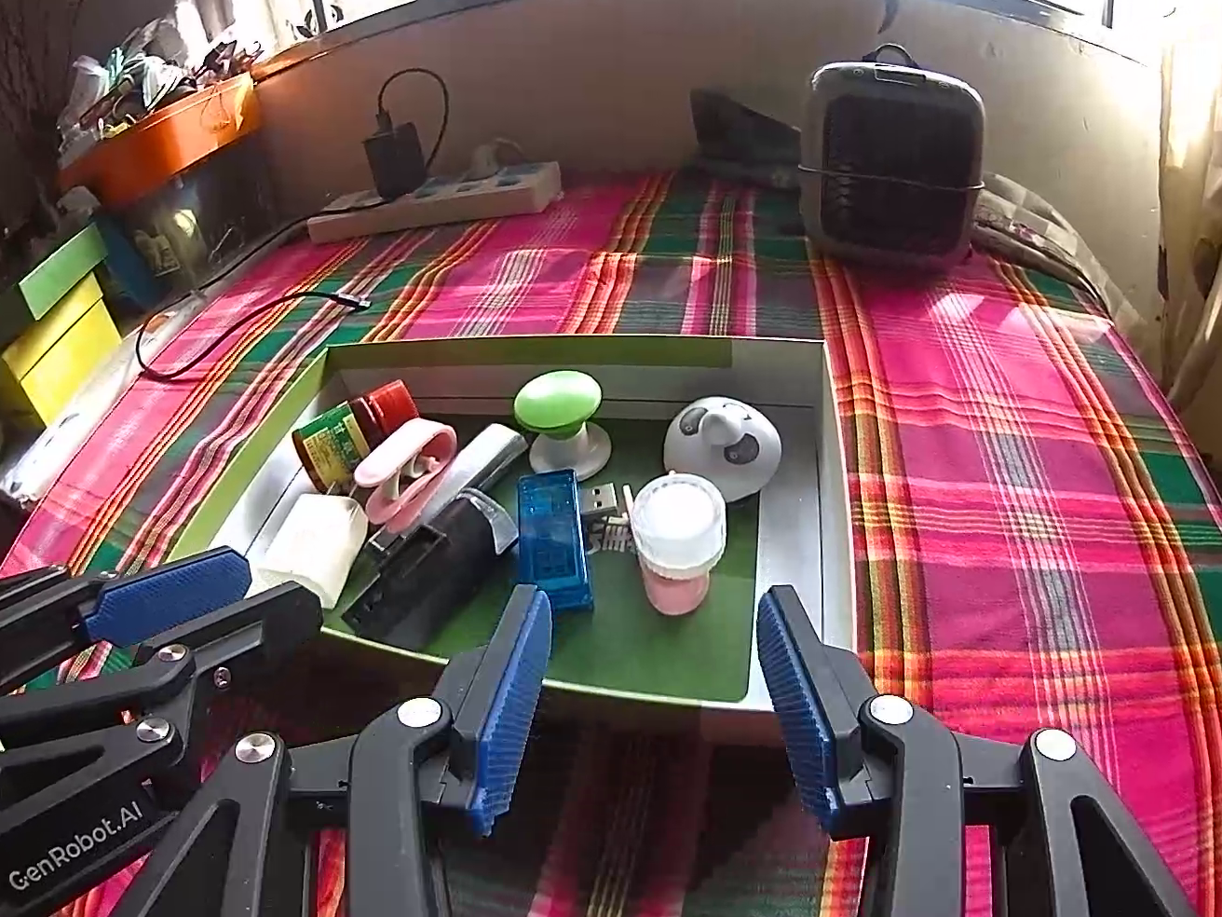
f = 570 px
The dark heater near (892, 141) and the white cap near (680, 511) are 0.272 m apart.
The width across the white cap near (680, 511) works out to 0.028 m.
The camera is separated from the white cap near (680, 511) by 0.166 m.
